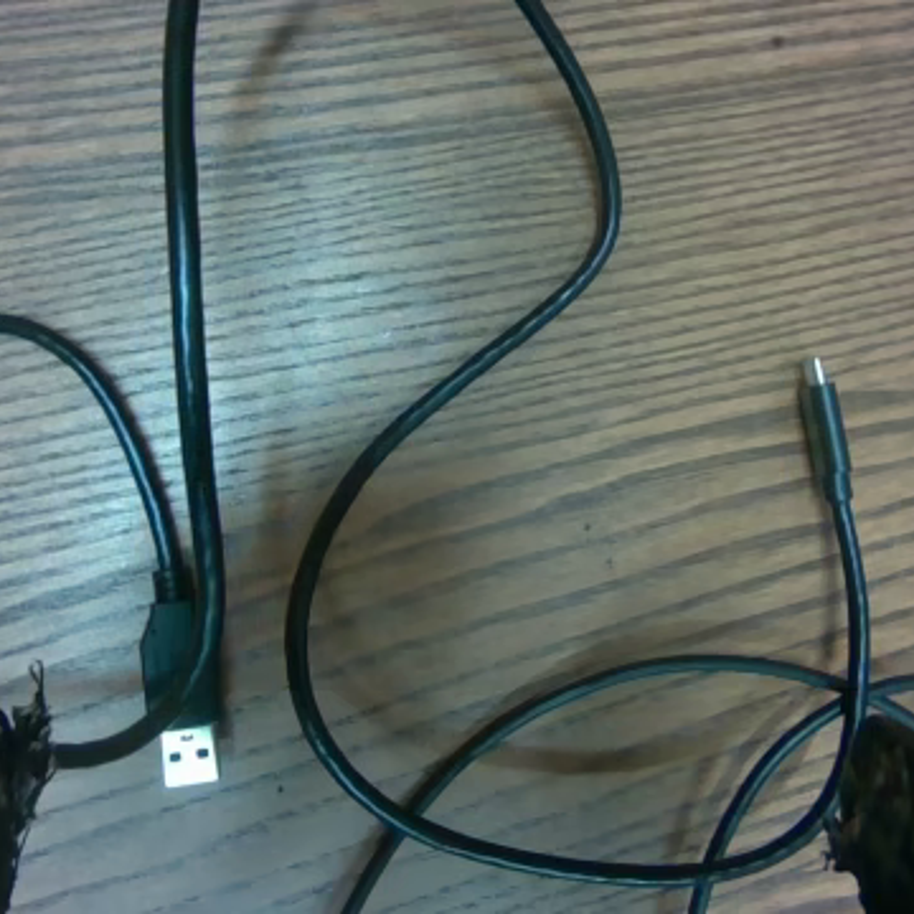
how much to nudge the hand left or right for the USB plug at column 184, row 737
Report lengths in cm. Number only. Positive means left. 5.9
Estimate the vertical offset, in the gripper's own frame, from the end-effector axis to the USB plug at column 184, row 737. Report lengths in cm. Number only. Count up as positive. -6.2
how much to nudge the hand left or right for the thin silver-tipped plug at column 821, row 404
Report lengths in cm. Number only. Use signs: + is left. -9.2
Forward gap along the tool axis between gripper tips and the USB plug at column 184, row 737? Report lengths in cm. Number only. 6.7
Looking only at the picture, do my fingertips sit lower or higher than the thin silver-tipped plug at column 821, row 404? lower
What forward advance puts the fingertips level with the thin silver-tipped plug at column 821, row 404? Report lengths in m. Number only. 0.119
